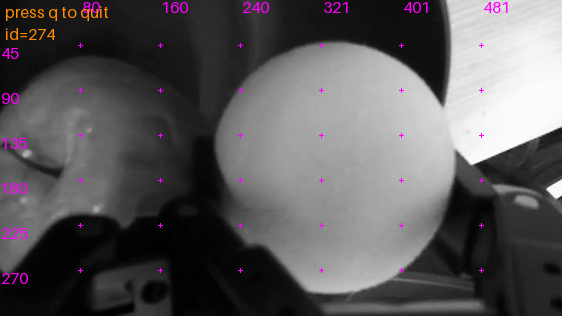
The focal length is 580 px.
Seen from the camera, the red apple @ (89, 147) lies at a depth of 146 mm.
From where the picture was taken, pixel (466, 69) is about 258 mm away.
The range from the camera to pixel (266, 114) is 138 mm.
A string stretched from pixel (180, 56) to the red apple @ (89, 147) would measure 65 mm.
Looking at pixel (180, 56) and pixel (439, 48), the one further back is pixel (180, 56).
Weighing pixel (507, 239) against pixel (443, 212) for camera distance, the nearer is pixel (507, 239).
